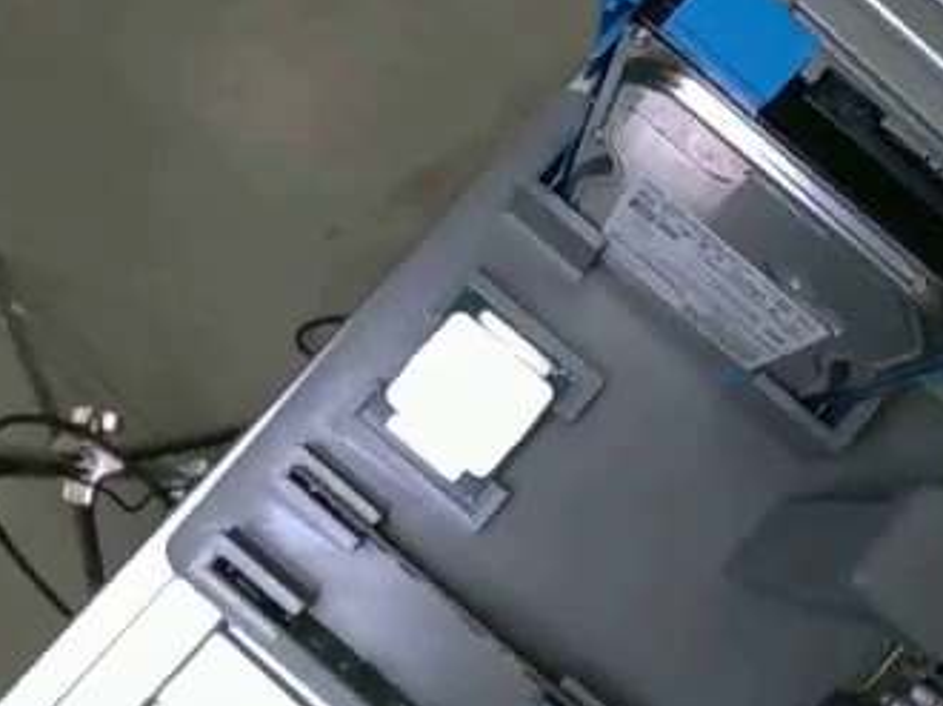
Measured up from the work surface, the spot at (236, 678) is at 0 cm.
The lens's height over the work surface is 38 cm.
